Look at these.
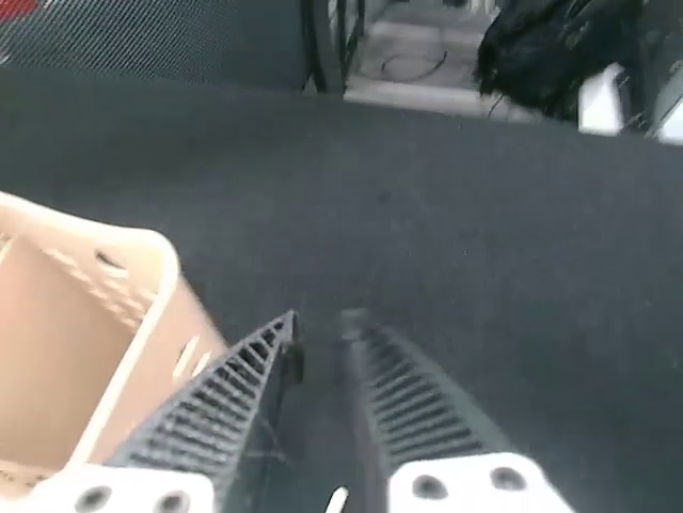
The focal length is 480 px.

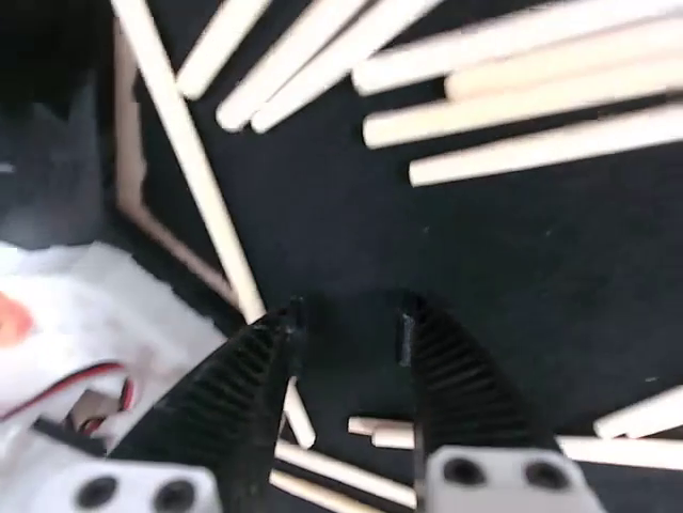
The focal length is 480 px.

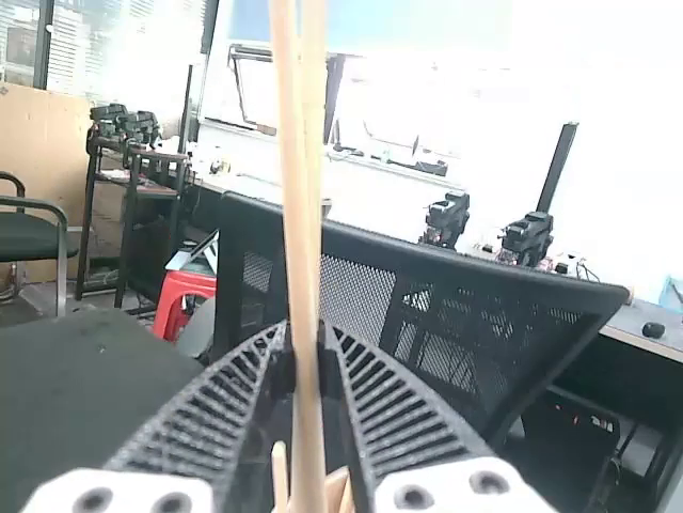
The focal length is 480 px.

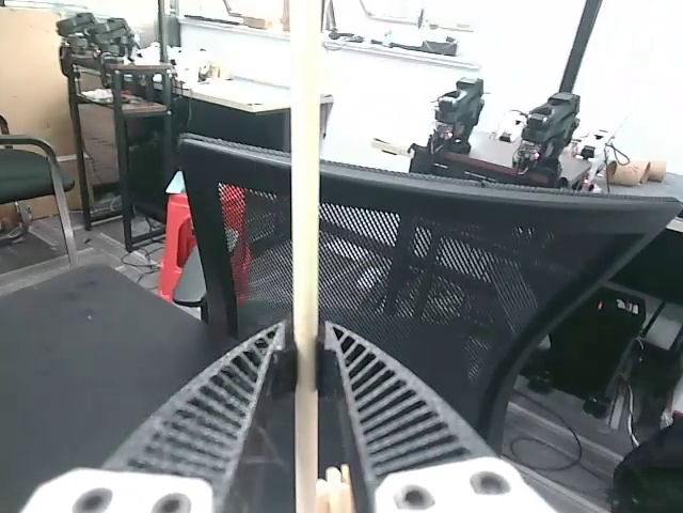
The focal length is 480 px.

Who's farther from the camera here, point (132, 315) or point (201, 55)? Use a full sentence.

Between point (132, 315) and point (201, 55), the one lying at greater depth is point (201, 55).

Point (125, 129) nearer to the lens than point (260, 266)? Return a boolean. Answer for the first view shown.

False

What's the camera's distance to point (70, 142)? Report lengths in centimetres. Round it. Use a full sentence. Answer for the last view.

From where the picture was taken, point (70, 142) is about 216 cm away.

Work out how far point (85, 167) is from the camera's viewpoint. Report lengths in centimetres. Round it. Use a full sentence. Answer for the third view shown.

The distance from the camera to point (85, 167) is 222 cm.

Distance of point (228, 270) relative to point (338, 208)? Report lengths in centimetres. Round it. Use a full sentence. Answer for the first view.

The actual distance between point (338, 208) and point (228, 270) is close to 8 cm.

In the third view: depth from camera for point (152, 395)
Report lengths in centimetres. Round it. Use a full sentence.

Along the camera's viewing axis, point (152, 395) is 53 cm out.

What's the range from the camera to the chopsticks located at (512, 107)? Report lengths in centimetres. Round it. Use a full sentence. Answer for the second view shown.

Measured from the camera, the chopsticks located at (512, 107) are 9 cm away.

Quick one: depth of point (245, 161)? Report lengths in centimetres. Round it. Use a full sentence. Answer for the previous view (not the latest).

Point (245, 161) lies at roughly 269 cm from the camera.

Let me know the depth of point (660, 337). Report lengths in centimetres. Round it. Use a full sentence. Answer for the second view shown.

From the look of it, point (660, 337) is 12 cm from the camera.

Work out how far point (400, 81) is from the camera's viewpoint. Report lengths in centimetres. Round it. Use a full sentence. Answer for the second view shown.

The distance from the camera to point (400, 81) is 9 cm.

